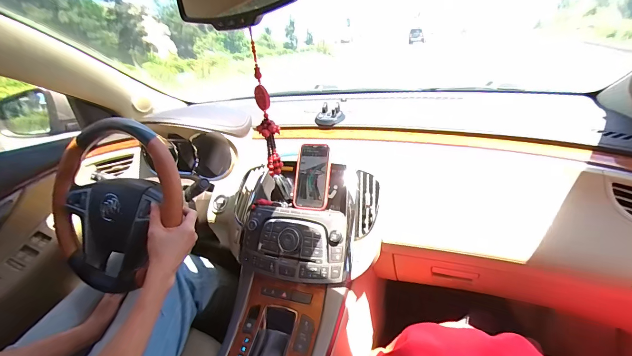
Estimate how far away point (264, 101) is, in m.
0.547
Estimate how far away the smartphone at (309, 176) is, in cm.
72.2
